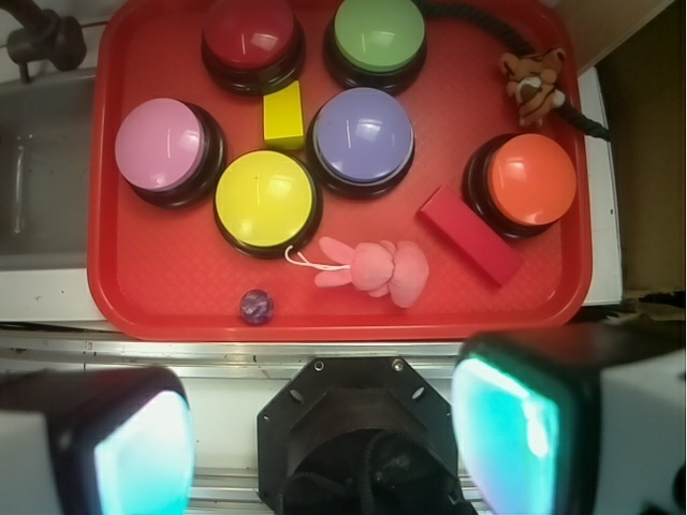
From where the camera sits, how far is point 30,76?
289 mm

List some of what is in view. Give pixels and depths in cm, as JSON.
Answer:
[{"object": "yellow button", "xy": [265, 197], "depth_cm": 25.1}, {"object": "small purple ball", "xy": [256, 307], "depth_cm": 26.6}, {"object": "tray", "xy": [108, 269], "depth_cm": 28.0}, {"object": "pink button", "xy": [162, 145], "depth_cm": 24.8}, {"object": "plush", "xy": [376, 269], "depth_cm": 24.9}, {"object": "red block", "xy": [469, 235], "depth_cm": 27.6}]

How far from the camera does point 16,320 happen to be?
11.00 inches

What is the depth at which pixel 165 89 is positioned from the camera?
0.945ft

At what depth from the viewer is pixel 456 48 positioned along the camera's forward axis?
295 millimetres

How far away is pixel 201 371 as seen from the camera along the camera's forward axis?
278mm

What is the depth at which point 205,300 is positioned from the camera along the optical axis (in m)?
0.287

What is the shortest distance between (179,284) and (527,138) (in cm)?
29.5

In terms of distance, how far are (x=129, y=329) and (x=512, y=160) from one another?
322 millimetres

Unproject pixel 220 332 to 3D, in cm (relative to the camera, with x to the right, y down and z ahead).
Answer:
(-8.2, 5.4, 27.2)

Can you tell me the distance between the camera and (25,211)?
0.936ft

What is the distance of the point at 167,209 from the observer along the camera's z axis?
28.8 cm

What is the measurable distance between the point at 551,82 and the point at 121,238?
0.366 m

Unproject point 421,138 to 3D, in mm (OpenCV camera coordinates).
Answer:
(78, -102, 289)

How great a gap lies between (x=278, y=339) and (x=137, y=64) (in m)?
0.261
